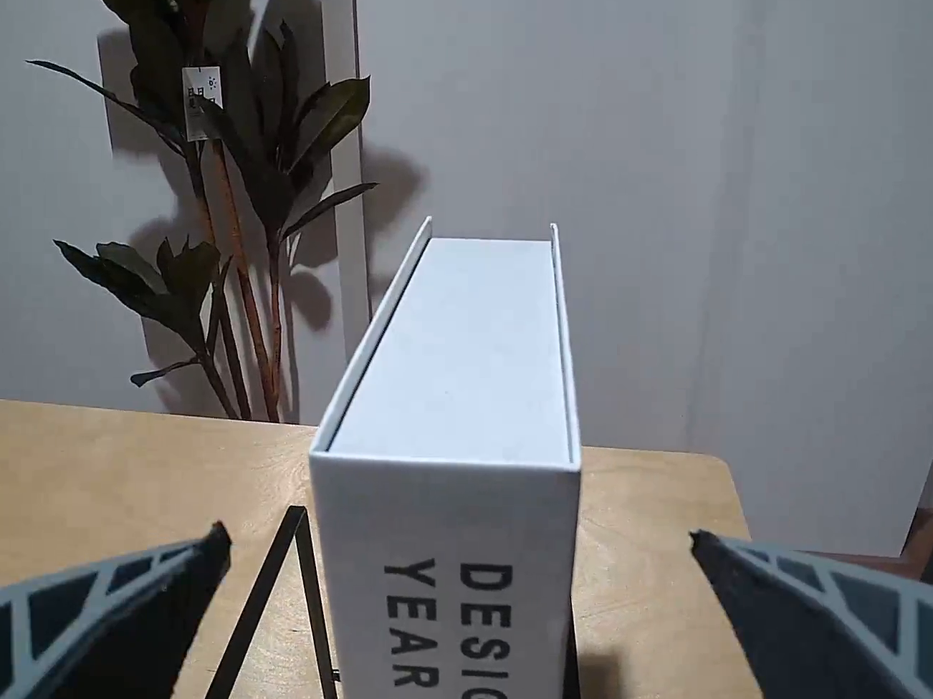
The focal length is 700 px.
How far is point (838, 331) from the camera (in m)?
1.339
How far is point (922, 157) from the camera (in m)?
1.186
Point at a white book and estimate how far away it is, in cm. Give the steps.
Pixel: (449, 431)
Opposite edges: (329, 592), (570, 609)
Span in pixels = √((570 − 329)² + (609 − 592)²) = 242 px
Actual span ≈ 4.6 cm
Distance = focal length × actual span ÷ span in pixels = 700 × 4.6 ÷ 242 = 13.3 cm
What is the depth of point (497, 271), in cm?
22.2
